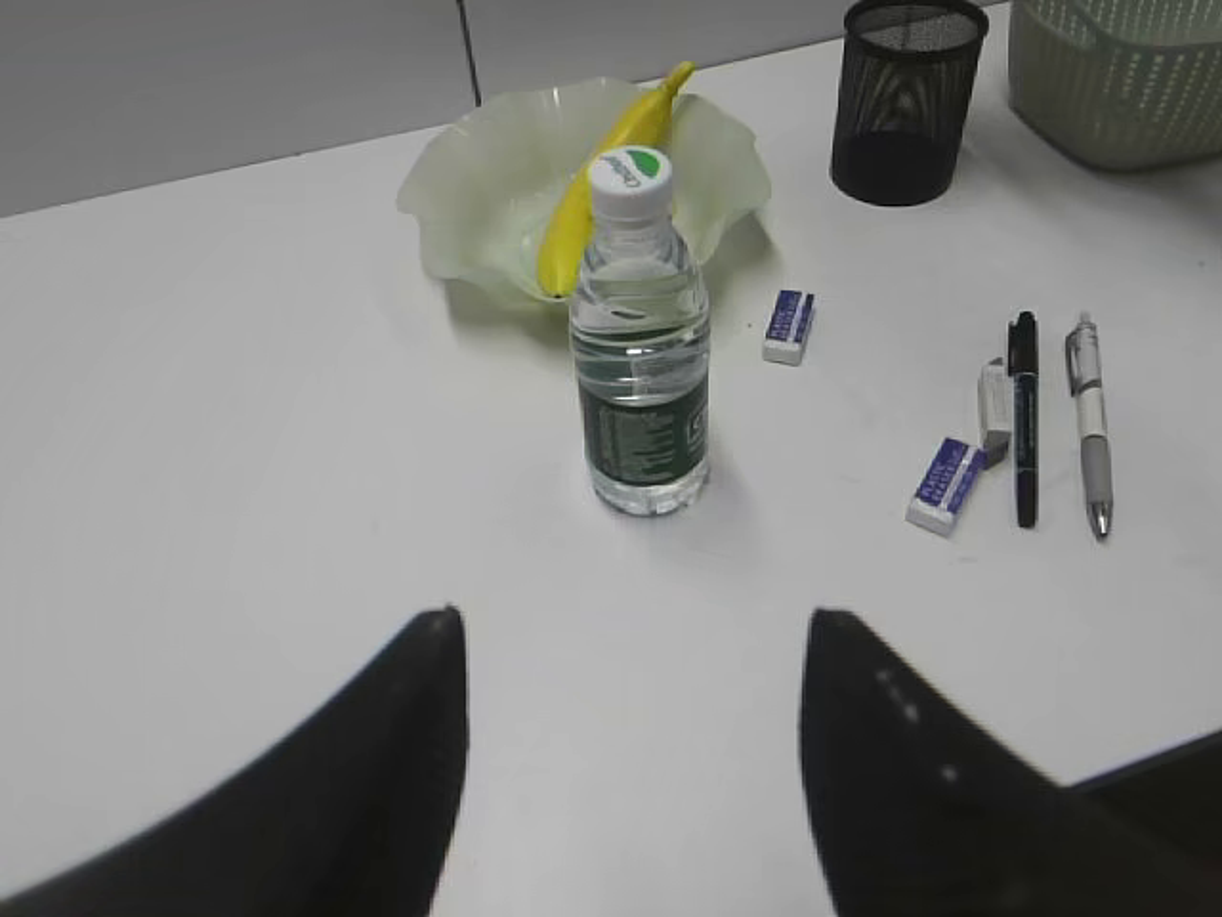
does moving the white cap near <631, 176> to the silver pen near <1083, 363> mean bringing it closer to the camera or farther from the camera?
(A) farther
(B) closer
(A)
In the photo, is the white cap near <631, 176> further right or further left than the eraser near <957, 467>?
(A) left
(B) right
(A)
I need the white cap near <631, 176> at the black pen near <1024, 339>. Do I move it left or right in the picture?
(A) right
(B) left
(A)
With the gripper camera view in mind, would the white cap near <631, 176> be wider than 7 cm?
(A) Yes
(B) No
(B)
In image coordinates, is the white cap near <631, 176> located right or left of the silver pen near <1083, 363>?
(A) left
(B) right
(A)
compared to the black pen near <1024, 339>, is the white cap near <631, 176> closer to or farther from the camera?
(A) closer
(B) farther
(A)
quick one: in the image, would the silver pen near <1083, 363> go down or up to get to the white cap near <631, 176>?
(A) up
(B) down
(A)
